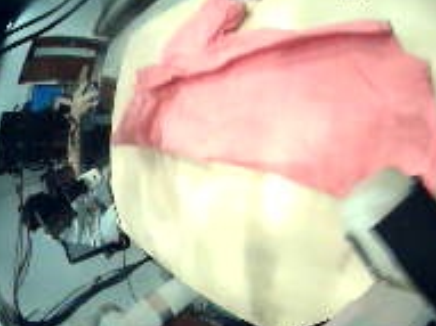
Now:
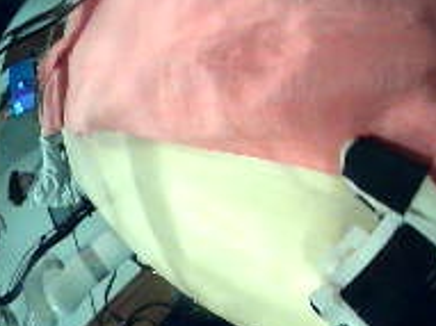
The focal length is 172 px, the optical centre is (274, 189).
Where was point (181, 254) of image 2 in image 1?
[282, 292]
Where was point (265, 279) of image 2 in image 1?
[342, 295]
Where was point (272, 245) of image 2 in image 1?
[351, 275]
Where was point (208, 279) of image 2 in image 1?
[299, 306]
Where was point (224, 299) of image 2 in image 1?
[304, 320]
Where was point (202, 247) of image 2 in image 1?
[305, 284]
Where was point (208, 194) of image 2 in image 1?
[323, 257]
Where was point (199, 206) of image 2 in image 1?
[315, 262]
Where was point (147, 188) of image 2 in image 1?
[272, 254]
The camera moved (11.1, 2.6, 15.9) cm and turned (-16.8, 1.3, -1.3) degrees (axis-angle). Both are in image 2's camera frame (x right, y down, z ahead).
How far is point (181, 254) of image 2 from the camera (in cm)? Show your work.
Match in image 1: (282, 292)
Lens distortion: too large to triangulate
Estimated depth ≈ 17.7 cm
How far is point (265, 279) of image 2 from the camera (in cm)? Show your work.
Match in image 1: (342, 295)
Lens distortion: too large to triangulate
Estimated depth ≈ 13.1 cm
